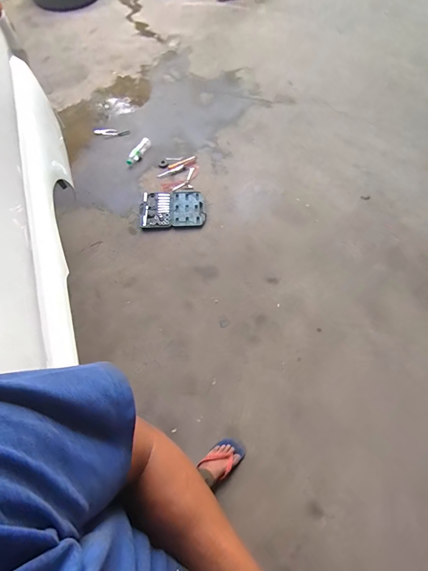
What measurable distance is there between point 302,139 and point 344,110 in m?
0.333

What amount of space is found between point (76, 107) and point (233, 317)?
1718mm

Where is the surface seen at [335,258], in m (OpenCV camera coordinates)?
(0.628, -0.140, 1.571)

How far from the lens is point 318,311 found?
4.788ft

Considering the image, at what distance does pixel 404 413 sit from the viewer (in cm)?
125.6

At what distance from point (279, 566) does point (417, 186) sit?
192.2cm

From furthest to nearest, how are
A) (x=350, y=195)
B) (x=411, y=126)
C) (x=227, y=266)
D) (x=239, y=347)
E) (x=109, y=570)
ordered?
(x=411, y=126)
(x=350, y=195)
(x=227, y=266)
(x=239, y=347)
(x=109, y=570)

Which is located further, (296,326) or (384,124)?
(384,124)

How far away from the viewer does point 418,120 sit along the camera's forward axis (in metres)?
2.038

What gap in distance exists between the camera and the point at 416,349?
1.319m

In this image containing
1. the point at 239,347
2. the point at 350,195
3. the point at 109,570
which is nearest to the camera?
the point at 109,570

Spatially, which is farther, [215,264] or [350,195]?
[350,195]

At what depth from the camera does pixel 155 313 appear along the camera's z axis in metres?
1.461

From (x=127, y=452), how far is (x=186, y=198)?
1591 millimetres

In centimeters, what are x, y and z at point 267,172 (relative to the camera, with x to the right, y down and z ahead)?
(32.4, -69.1, 185.8)

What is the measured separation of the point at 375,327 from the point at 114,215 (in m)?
1.443

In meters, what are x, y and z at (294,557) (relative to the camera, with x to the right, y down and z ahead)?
(0.284, 0.961, 1.075)

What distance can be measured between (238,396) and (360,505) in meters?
0.590

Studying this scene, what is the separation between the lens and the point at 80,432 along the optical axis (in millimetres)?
220

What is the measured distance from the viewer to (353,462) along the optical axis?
117.9 centimetres

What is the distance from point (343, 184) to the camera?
1.781 metres

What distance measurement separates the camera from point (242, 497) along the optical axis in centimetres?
115.7

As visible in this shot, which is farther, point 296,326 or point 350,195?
point 350,195
